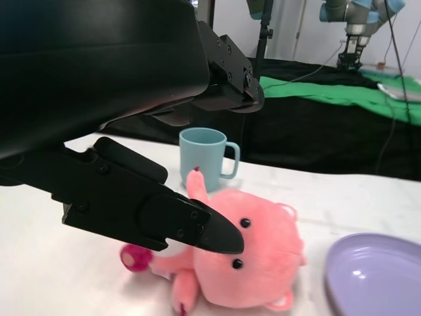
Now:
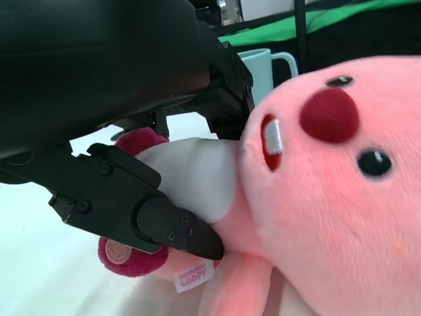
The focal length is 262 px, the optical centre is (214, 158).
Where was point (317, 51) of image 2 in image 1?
[259, 114]
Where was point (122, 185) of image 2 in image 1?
on the gripper
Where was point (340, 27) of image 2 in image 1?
[278, 103]
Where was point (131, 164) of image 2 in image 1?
on the gripper
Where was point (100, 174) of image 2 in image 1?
on the gripper
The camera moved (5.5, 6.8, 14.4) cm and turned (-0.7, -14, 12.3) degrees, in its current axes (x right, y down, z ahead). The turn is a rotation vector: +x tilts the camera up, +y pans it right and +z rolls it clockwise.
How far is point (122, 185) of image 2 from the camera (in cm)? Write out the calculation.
Same point in image 1: it moves with the camera, so can't triangulate
Depth: about 9.0 cm
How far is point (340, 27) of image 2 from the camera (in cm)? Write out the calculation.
Same point in image 1: (278, 103)
Lens distortion: small
Corrected for the turn = (278, 103) rotated by (0.7, 14, -12.3) degrees = (336, 74)
Shift in y = 74 - 27 = 47 px
Pixels from centre = 74 - 158 = -84 px
Depth = (focal length * move down - pixels from centre * move ahead) / shift = (262 * 6.8 - (-84) * 14.4) / 47 = (1781.6 - (-1209.6)) / 47 = 2991.2 / 47 = 63.6 cm
